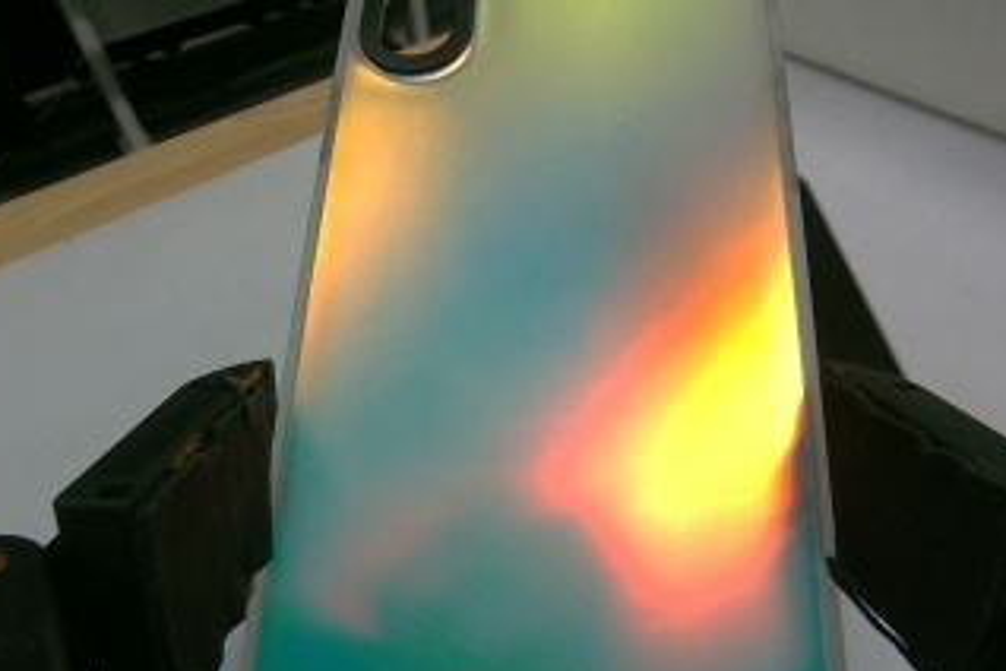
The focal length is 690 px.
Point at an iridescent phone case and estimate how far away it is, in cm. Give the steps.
Pixel: (552, 428)
Edge pixels: (286, 379), (814, 379)
Size in the image = 814 - 286 = 528 px
Actual size ≈ 6.5 cm
Depth = focal length * actual size / size in the image = 690 * 6.5 / 528 = 8.5 cm
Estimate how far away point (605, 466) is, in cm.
8.4
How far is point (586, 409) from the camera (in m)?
0.085
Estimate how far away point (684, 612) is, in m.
0.081
